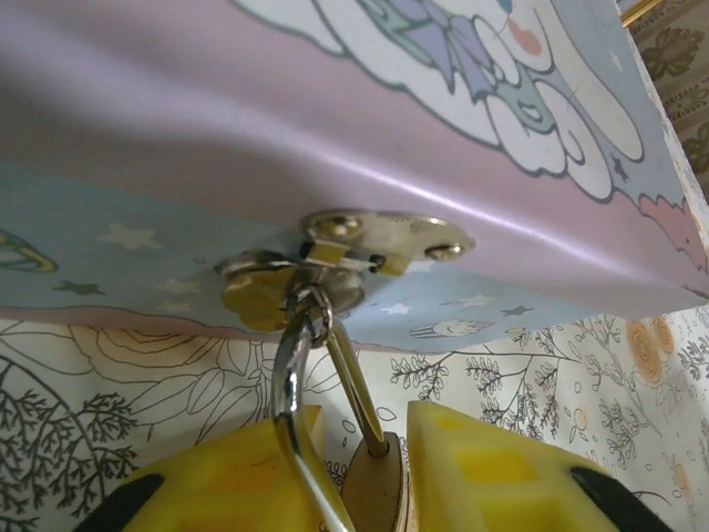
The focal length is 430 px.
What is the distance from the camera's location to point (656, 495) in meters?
0.198

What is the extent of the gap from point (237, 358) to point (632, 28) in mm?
744

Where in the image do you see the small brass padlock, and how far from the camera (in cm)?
(377, 492), 9.0 cm

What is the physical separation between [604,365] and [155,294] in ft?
0.698

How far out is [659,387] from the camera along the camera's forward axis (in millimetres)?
241

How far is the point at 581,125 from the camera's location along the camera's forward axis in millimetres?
71

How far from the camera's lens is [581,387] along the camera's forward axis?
0.189m

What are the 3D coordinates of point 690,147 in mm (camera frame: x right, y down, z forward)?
(429, -153, 552)

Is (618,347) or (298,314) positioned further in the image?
(618,347)

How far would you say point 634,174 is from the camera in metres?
0.080

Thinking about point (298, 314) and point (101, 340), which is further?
point (101, 340)

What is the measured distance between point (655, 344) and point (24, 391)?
30.3cm

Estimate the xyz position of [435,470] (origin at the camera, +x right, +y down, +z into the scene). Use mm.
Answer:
(12, 31, 65)

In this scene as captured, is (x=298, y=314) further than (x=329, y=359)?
No

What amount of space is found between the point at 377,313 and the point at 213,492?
40 mm

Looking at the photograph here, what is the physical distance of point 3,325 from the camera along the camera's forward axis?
76mm

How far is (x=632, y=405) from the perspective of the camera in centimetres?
21.3

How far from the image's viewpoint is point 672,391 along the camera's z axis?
0.827ft
